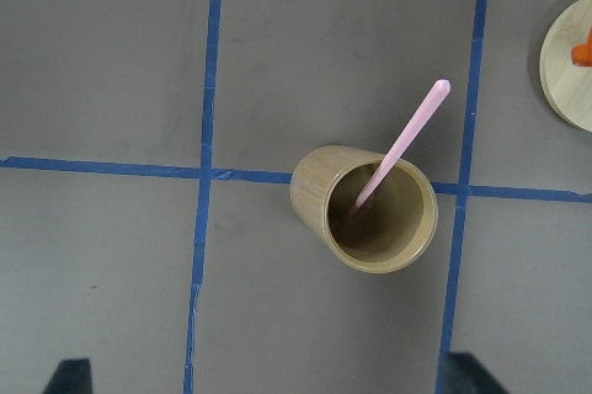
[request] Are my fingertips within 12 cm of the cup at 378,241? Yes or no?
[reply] no
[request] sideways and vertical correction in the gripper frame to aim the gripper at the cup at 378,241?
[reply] 11.2 cm right; 3.8 cm down
